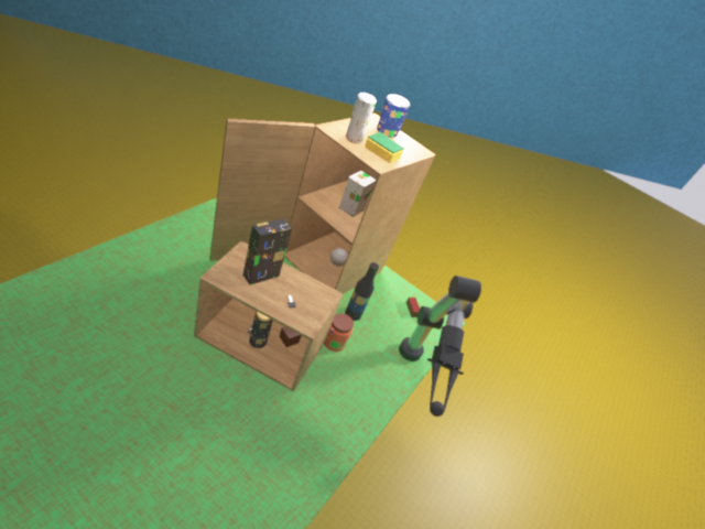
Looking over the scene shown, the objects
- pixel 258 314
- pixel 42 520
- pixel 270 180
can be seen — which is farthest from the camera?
pixel 270 180

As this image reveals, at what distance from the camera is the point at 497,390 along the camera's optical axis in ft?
7.683

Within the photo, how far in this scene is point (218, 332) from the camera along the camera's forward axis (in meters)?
1.359

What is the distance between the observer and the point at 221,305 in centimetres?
140.6

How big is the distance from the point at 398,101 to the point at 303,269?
2.145ft

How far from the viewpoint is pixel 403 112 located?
4.601 ft

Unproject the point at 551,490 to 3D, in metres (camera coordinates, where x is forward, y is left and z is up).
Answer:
(2.013, -0.862, -0.981)

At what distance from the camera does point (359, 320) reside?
5.158 feet

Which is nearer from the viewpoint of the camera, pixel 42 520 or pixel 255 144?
pixel 42 520

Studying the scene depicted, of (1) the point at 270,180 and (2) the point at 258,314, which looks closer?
(2) the point at 258,314

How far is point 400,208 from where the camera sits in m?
1.528

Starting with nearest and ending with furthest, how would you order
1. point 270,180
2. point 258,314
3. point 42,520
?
point 42,520 → point 258,314 → point 270,180

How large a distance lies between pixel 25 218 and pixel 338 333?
1837 millimetres

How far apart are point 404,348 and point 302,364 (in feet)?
1.332

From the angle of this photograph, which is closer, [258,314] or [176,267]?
[258,314]

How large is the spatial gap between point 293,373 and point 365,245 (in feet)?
1.517

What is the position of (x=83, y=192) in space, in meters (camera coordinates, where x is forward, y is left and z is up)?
(2.515, 1.459, 0.391)

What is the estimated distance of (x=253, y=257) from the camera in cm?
115.5

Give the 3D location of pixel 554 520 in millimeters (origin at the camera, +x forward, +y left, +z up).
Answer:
(1916, -834, -1057)

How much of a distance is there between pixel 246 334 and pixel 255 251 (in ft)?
1.135

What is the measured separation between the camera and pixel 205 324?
1.351 m

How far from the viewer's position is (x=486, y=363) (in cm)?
246.0

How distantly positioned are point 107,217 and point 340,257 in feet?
4.800
